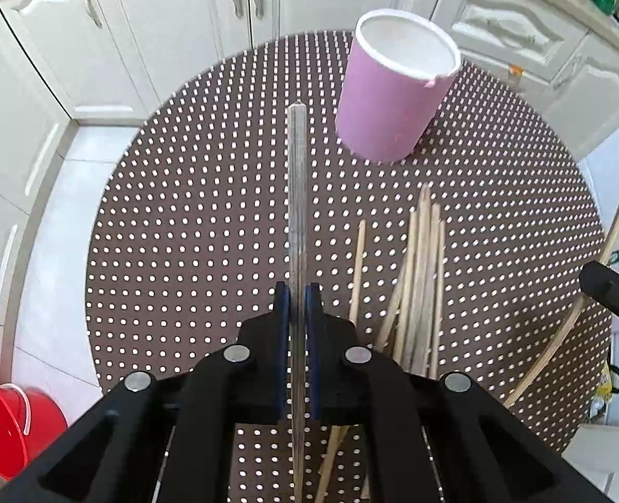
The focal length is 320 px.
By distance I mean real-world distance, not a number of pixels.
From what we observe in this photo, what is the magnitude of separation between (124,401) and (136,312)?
18.0 cm

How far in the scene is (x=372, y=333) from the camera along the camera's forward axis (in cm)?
22.7

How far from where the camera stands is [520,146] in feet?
0.965

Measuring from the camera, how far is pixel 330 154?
268mm

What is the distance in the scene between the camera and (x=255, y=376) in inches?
3.04

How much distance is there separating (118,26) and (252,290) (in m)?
0.807

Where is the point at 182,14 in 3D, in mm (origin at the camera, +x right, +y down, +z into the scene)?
(-296, -541, 549)

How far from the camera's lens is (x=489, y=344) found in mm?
231

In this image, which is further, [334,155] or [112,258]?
[334,155]

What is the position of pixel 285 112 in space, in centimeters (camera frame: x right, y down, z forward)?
(-2.1, -12.8, 27.7)

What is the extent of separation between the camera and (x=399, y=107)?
0.670ft

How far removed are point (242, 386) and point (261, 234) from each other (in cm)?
17.5

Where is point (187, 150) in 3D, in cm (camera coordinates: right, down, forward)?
(-10.8, -8.8, 25.9)

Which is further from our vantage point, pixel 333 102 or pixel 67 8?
pixel 67 8

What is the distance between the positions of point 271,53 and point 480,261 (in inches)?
11.79

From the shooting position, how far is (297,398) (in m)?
0.138

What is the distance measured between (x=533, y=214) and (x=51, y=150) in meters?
1.364

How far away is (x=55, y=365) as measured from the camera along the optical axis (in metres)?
0.786

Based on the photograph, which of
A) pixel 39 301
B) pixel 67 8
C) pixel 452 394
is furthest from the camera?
pixel 39 301

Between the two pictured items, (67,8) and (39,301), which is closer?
(67,8)

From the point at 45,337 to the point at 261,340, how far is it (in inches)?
46.68

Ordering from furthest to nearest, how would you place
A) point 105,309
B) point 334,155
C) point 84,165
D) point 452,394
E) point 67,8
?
1. point 84,165
2. point 67,8
3. point 334,155
4. point 105,309
5. point 452,394

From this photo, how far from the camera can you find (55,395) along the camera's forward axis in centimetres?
75.8
